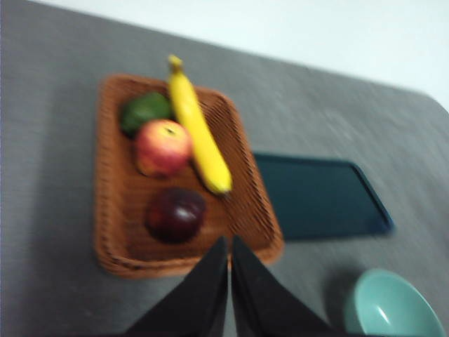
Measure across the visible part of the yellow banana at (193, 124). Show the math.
Physical span ≈ 17.9 cm
Opposite edges: (171, 73), (223, 193)
Span in the image = √((223 − 171)² + (193 − 73)²) = 131 px
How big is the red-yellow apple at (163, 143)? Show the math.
Physical span ≈ 6.9 cm
Opposite edges: (163, 119), (163, 175)
Span in the image = 175 − 119 = 56 px
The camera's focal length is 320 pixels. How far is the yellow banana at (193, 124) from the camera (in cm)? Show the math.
Depth = focal length × physical span ÷ span in the image = 320 × 17.9 ÷ 131 = 43.7 cm
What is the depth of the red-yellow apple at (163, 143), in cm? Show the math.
Depth = focal length × physical span ÷ span in the image = 320 × 6.9 ÷ 56 = 39.4 cm
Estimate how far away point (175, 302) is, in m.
0.078
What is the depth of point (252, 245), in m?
0.371
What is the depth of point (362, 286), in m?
0.387
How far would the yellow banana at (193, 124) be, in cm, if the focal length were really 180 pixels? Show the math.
Depth = focal length × physical span ÷ span in the image = 180 × 17.9 ÷ 131 = 24.6 cm
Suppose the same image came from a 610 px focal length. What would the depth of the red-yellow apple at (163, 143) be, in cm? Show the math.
Depth = focal length × physical span ÷ span in the image = 610 × 6.9 ÷ 56 = 75.2 cm
